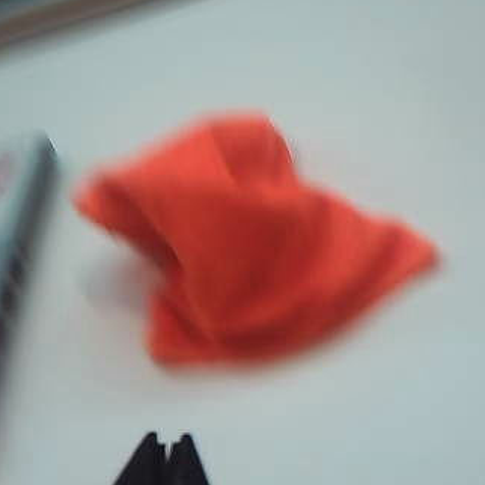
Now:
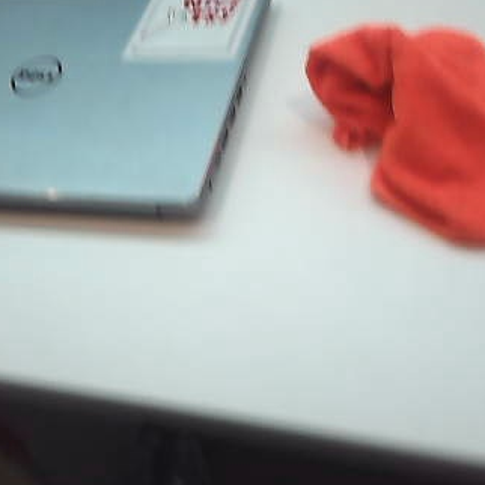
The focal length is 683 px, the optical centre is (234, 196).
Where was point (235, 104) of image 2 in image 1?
[12, 286]
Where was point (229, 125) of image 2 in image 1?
[5, 315]
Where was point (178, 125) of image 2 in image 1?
out of view
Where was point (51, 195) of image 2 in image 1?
out of view
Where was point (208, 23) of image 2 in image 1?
out of view
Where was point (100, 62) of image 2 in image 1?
out of view
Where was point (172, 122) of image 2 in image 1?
out of view
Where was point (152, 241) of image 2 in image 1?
out of view
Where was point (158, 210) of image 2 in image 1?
out of view
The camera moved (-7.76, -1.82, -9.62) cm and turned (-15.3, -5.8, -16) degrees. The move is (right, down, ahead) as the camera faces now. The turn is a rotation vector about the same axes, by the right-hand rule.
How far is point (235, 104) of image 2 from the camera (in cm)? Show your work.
In image 1: (12, 286)
Lens distortion: small
Without the rotation = (12, 286) rotated by (15.3, 5.8, 16) degrees = (93, 50)
Disparity in x = 93 − 235 = -142 px
Pixels from centre = 93 − 234 = -141 px
Depth = (focal length × move right − pixels from centre × move ahead) / disparity = (683 × (-7.76) − (-141) × (-9.62)) / (-142) = (-5300.08 − 1356.42) / (-142) = -6656.5 / (-142) = 46.9 cm
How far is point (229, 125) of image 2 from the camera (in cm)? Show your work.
In image 1: (5, 315)
Lens distortion: small
Without the rotation = (5, 315) rotated by (15.3, 5.8, 16) degrees = (81, 76)
Disparity in x = 81 − 229 = -148 px
Pixels from centre = 81 − 234 = -153 px
Depth = (focal length × move right − pixels from centre × move ahead) / disparity = (683 × (-7.76) − (-153) × (-9.62)) / (-148) = (-5300.08 − 1471.86) / (-148) = -6771.94 / (-148) = 45.8 cm
